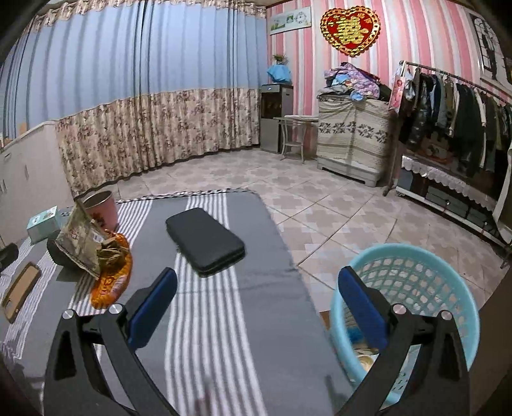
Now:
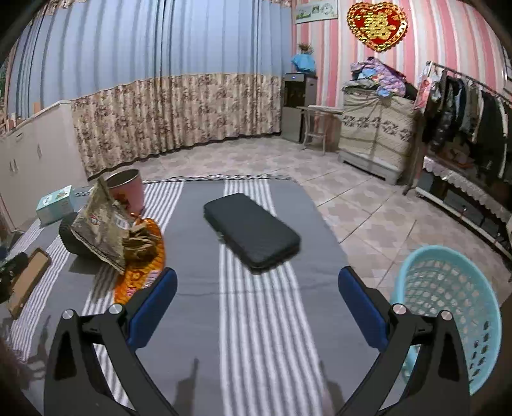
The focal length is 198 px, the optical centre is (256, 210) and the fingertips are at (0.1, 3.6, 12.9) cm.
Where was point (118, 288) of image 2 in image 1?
[94, 291]
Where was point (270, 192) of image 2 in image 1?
[227, 205]
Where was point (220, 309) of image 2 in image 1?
[171, 307]
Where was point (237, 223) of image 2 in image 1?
[191, 234]
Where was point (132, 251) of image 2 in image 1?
[105, 260]
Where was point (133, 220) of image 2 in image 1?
[107, 236]
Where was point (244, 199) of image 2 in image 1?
[200, 213]
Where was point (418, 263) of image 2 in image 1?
[373, 262]
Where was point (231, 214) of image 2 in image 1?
[187, 227]
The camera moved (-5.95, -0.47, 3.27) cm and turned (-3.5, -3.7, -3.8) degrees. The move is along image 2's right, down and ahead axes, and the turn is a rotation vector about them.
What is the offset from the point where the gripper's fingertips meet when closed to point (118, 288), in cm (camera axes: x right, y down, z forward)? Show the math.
Same point in image 1: (94, 291)
Lens distortion: too large to triangulate
Depth ≈ 18.2 cm
Right of the camera ≈ -16.7 cm
Down from the camera ≈ 9.5 cm
From the fingertips = (right, down, depth) - fingertips = (-16.7, 9.5, 18.2) - (0.1, 3.6, 12.9) = (-16.8, 5.9, 5.3) cm
If I closed now, would that point be between the fingertips? no
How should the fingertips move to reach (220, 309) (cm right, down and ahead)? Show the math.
Same point in image 1: (171, 307)
Lens distortion: too large to triangulate
Depth ≈ 17.9 cm
Right of the camera ≈ -3.7 cm
Down from the camera ≈ 10.1 cm
From the fingertips = (right, down, depth) - fingertips = (-3.7, 10.1, 17.9) - (0.1, 3.6, 12.9) = (-3.8, 6.5, 5.0) cm
If I closed now, would that point be between the fingertips? no
